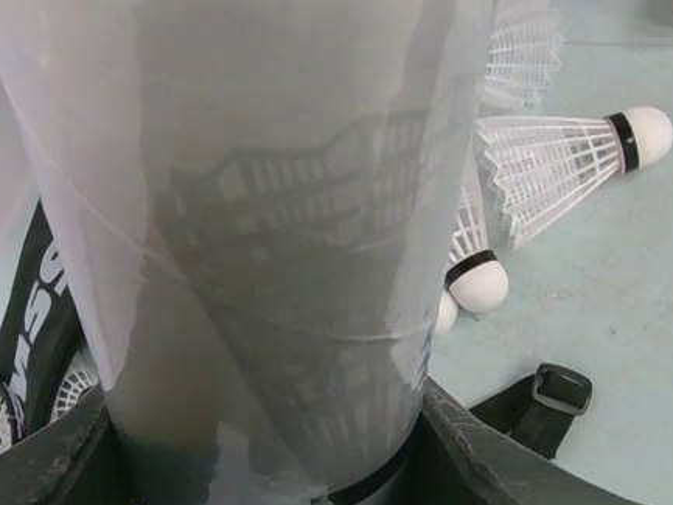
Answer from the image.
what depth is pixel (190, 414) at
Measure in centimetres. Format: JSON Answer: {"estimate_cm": 8.9}
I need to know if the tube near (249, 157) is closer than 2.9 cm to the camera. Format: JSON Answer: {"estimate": false}
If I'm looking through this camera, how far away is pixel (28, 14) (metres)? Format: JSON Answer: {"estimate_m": 0.063}
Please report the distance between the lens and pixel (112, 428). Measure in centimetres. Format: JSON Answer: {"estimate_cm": 10.1}
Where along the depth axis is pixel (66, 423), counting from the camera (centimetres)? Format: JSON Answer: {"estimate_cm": 10.1}
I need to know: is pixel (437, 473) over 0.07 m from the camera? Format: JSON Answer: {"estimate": true}
